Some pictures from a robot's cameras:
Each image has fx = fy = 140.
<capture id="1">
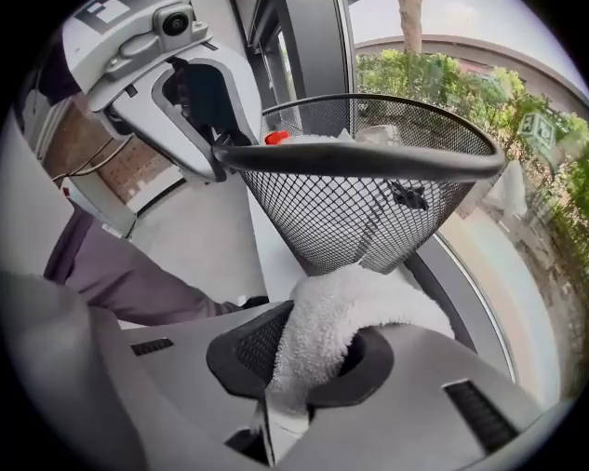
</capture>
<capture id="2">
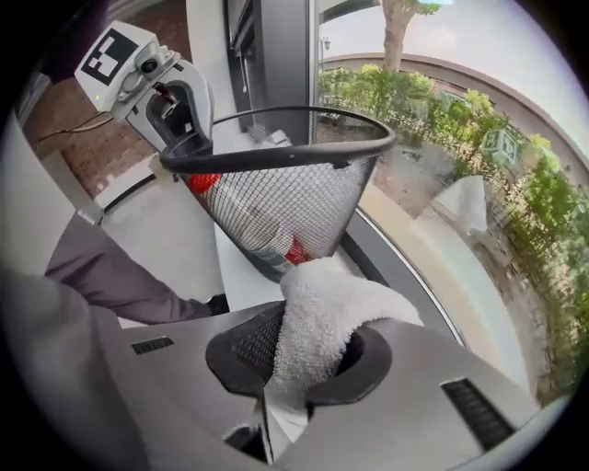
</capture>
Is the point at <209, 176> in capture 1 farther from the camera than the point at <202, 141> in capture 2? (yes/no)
no
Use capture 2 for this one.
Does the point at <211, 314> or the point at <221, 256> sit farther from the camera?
the point at <211, 314>
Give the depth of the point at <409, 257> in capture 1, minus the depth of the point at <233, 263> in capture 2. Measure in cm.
-7.1 cm
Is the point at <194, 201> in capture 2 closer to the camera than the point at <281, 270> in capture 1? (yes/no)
no
